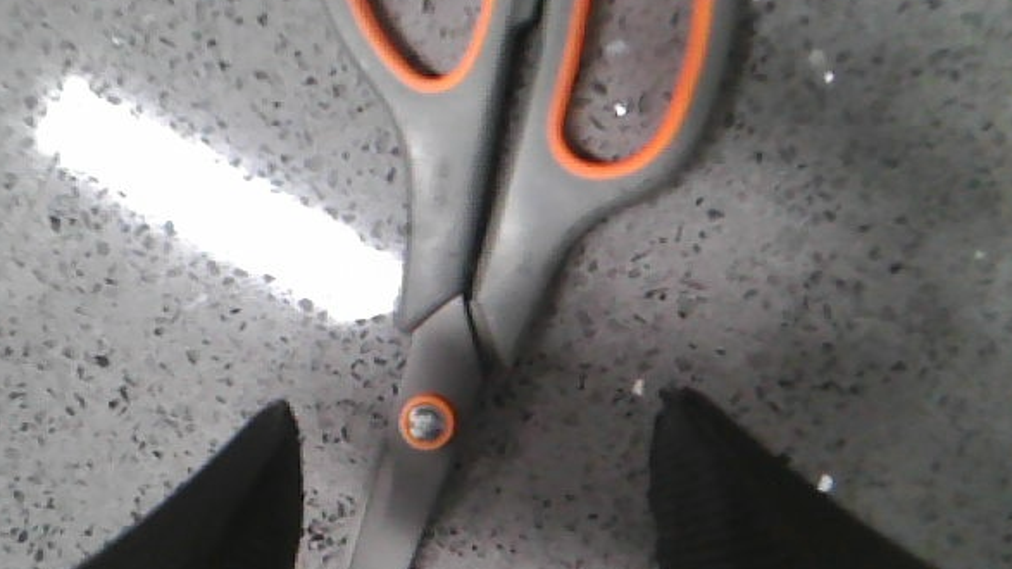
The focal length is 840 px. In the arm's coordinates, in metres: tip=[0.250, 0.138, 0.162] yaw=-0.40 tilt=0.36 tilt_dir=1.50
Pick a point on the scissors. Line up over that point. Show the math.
Scissors: at (487, 250)
Spot straight below the gripper: (516, 385)
Gap right in the picture ≈ -0.004 m
Gap up in the picture ≈ 0.027 m
Picture right, in the arm's axes = (cos(yaw), sin(yaw)) = (cos(-0.40), sin(-0.40)) = (0.921, -0.389)
Picture up, in the arm's axes = (-sin(yaw), cos(yaw)) = (0.389, 0.921)
Move = gap right × picture right + gap up × picture up = -0.004 × (0.921, -0.389) + 0.027 × (0.389, 0.921) = (0.007, 0.026) m
Goal = tip + move = (0.250, 0.138) + (0.007, 0.026) = (0.257, 0.164) m
Distance to move = √(0.007² + 0.026²) = 0.027 m
Already lined up (within 0.02 m)? 0.027 ≥ 0.02, so no
